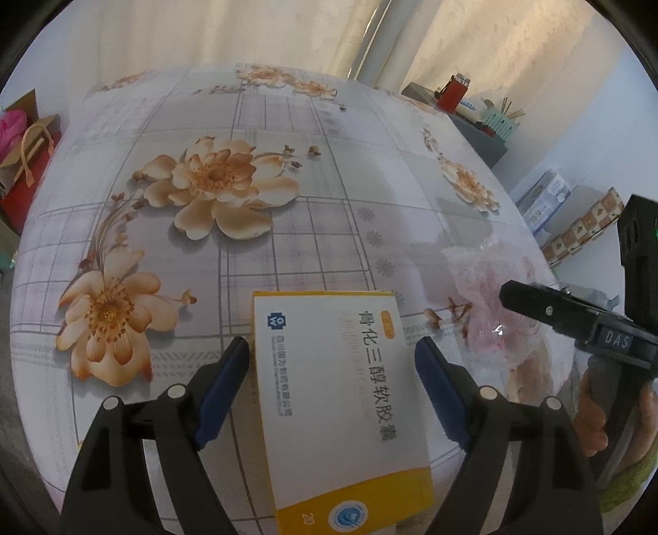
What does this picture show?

A white and yellow box with Chinese writing lies between your two gripper fingers on a table covered with a floral cloth.

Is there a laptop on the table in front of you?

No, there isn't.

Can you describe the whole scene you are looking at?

Your open gripper is positioned around a white and yellow box on a table with a flower-patterned cloth, and a crumpled translucent pink plastic bag lies to the right. A hand holds a black device at the right edge. Pale curtains hang in the background, with a red container and other items near them.

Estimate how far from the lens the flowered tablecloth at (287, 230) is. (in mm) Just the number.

163

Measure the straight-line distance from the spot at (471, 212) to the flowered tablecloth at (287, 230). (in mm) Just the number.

219

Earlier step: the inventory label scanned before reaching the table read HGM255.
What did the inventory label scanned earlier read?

HGM255

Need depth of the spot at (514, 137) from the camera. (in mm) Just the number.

958

